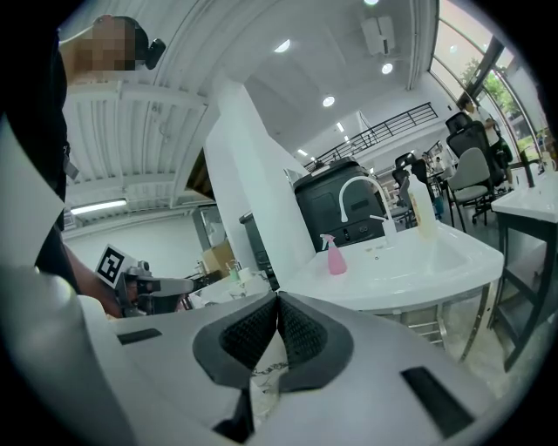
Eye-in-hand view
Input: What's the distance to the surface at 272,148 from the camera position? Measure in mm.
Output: 914
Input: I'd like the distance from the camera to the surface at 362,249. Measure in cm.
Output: 61.8
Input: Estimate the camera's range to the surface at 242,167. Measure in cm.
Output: 84.2
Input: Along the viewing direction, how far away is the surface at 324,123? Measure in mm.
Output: 4549
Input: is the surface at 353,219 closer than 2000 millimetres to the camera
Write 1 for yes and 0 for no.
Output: 1
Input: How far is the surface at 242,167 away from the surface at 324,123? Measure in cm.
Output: 580.9
